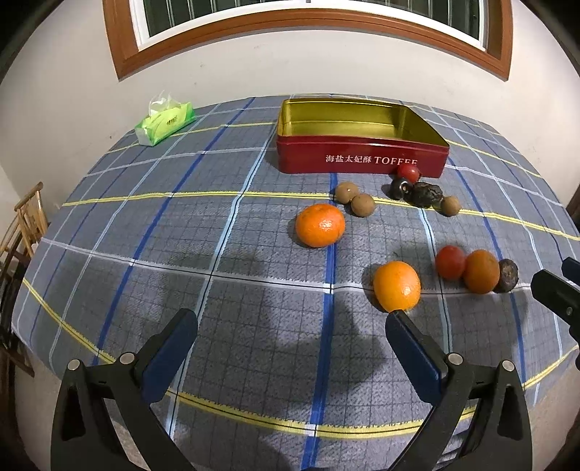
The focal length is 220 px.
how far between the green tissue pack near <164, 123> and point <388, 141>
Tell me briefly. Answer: roughly 45.8 centimetres
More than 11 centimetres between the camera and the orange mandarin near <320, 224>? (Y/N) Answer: Y
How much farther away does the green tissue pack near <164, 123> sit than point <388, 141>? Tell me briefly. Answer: 16.1 centimetres.
